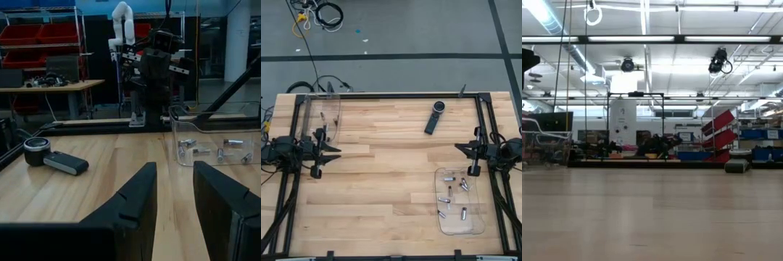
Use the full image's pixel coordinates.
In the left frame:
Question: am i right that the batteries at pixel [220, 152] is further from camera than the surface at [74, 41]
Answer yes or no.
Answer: No.

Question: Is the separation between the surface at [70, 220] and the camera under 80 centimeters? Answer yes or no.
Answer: Yes.

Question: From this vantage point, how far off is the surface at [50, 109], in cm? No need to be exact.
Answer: The depth is 297 centimeters.

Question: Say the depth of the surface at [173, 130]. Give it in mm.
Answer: Around 713 millimeters.

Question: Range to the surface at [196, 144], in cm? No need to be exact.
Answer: About 63 centimeters.

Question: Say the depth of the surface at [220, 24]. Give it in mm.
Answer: Maybe 4458 millimeters.

